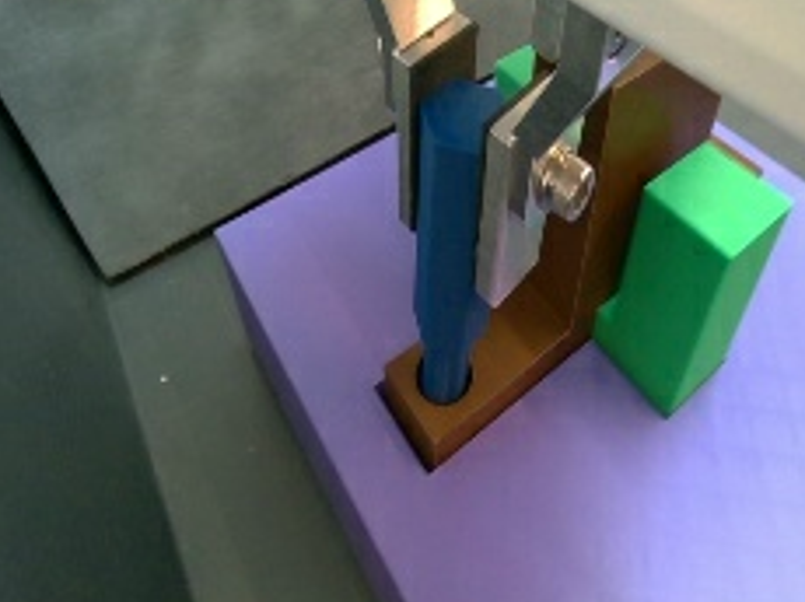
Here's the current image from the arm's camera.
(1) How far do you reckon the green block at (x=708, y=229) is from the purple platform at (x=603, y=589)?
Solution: Roughly 82 mm in a straight line.
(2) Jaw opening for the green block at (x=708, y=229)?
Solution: I'd say 41 mm.
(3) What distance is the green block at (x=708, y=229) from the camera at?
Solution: 153 mm or so.
